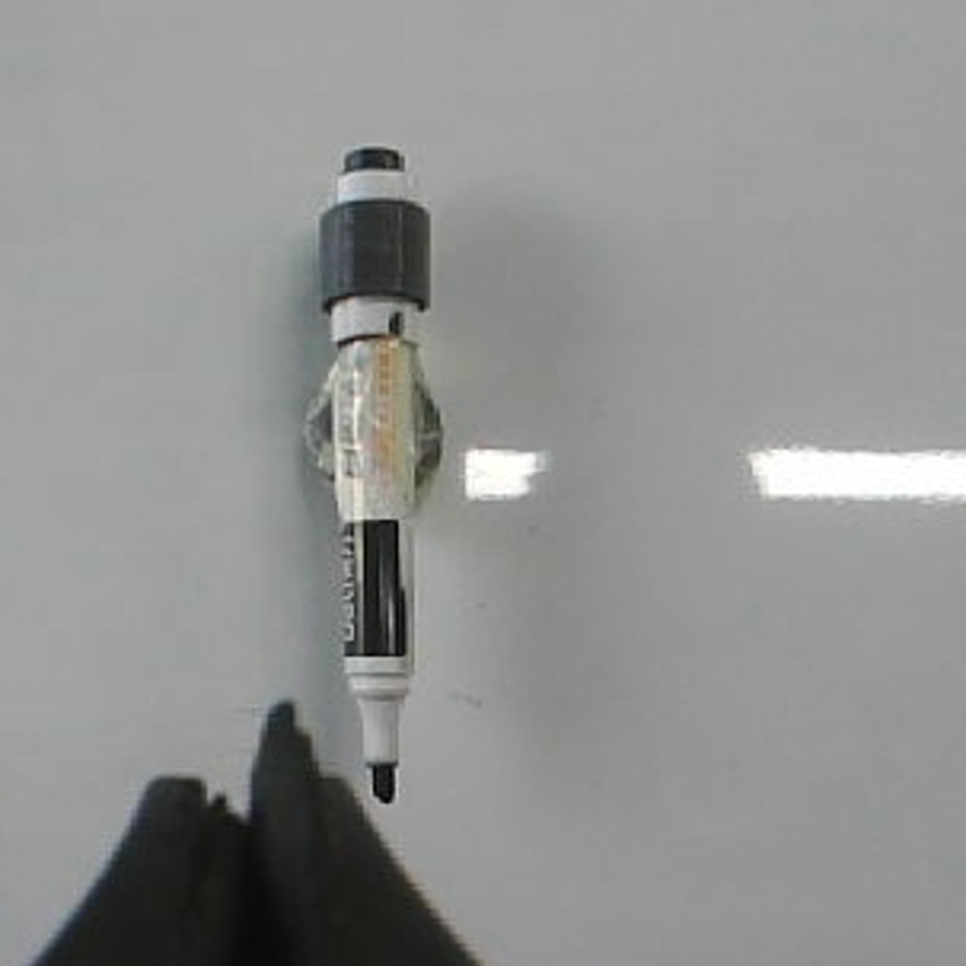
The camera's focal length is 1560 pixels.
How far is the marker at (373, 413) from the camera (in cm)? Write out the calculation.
Physical span: about 13.4 cm
Edge pixels: (358, 151), (395, 781)
Apparent span = sqrt((395 - 358)^2 + (781 - 151)^2) = 631 px
Distance from the camera = focal length * physical span / apparent span = 1560 * 13.4 / 631 = 33.1 cm
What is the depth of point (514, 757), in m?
0.351
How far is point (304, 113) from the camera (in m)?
0.362
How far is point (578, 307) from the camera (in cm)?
35.8
